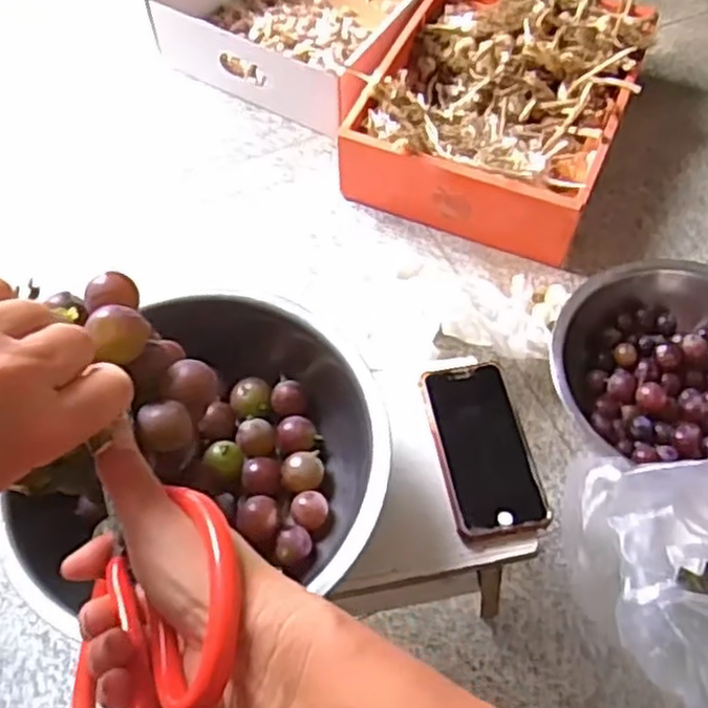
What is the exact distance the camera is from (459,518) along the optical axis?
56.0cm

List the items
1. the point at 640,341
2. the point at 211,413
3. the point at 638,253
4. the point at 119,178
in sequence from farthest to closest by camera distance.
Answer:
the point at 119,178 → the point at 638,253 → the point at 640,341 → the point at 211,413

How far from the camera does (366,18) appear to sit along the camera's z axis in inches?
46.84

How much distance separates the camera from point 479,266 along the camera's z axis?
3.058 feet

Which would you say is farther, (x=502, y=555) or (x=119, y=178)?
(x=119, y=178)

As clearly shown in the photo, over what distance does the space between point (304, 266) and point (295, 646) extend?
0.73 metres

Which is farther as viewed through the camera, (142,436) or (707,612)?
(707,612)

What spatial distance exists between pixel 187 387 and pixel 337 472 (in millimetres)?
200

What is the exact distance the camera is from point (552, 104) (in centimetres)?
98.0

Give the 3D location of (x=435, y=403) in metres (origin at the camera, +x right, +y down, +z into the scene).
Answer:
(0.064, 0.039, 0.609)

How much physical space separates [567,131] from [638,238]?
0.16 meters

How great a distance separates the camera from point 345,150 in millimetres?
925

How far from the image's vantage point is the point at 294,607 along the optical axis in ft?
0.86

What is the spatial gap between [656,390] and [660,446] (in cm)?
5.7

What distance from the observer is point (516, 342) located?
817 mm

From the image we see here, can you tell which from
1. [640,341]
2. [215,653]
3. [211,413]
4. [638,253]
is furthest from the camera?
[638,253]

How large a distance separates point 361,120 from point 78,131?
433 millimetres

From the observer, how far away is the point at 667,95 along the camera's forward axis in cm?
110.7

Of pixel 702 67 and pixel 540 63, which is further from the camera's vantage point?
pixel 702 67

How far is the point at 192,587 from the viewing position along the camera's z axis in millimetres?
272

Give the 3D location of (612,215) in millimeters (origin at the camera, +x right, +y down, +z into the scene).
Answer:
(332, -178, 995)

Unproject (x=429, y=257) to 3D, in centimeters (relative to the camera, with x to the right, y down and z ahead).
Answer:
(9.2, -11.8, 93.7)

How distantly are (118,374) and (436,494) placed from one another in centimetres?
32.9
